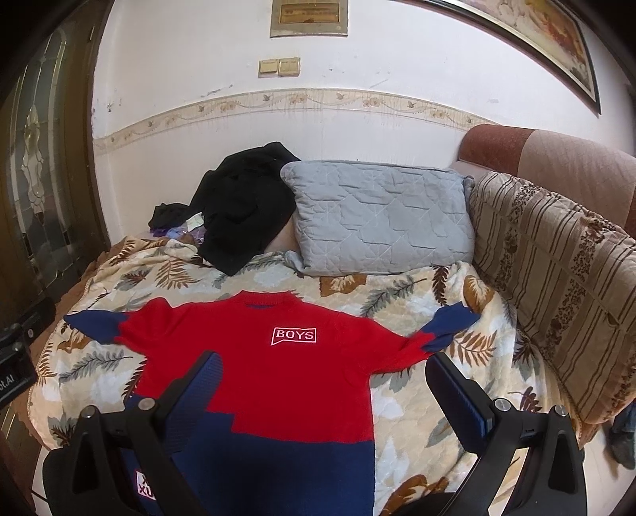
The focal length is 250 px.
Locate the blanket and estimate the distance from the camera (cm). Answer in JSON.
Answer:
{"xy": [413, 302], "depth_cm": 55.4}

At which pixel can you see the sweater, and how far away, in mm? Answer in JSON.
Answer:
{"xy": [278, 373], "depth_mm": 387}

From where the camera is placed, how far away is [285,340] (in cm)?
45.7

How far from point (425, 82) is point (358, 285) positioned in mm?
950

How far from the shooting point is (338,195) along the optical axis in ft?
2.158

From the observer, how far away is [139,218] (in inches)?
40.86

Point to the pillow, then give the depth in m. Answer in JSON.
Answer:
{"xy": [382, 218], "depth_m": 0.656}

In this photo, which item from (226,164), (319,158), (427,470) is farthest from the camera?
(319,158)

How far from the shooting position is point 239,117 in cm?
82.1

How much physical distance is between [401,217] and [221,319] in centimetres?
54.7

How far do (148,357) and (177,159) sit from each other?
3.128 feet

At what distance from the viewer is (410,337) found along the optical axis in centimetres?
44.7

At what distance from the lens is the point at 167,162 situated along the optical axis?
898 mm

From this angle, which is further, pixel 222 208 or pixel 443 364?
pixel 222 208

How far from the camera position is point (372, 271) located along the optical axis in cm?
64.3

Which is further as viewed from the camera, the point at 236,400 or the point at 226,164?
the point at 226,164

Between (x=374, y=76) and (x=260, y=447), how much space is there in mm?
1209

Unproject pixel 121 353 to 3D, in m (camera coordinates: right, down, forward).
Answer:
(-0.428, 0.156, 0.371)

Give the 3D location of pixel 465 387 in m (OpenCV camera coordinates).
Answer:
(0.057, 0.043, 0.078)

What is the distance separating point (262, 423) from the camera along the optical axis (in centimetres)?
30.2
